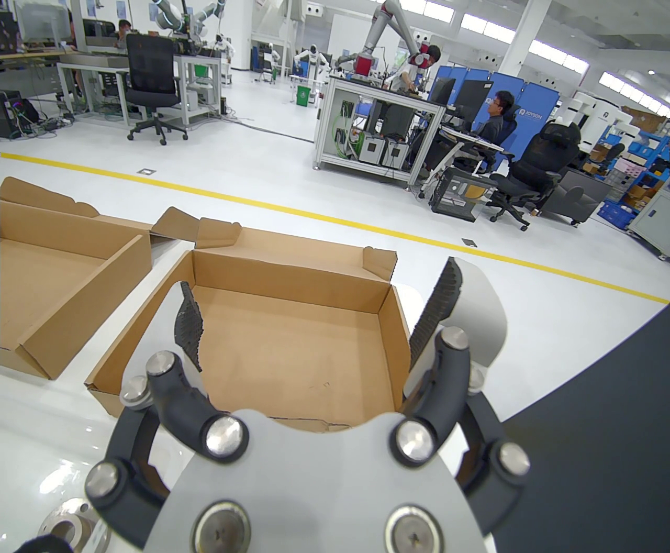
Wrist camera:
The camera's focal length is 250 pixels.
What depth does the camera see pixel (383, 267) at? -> 44.4 cm from the camera.
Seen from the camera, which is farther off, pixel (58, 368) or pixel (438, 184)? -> Pixel (438, 184), it's more distant.
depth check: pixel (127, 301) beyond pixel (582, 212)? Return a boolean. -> false
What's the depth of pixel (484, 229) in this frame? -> Maybe 252.8 cm.
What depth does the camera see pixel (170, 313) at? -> Roughly 10.0 cm from the viewpoint.
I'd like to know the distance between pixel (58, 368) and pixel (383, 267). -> Roughly 45.7 cm in a straight line.
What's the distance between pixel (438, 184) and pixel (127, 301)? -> Approximately 282.6 cm.
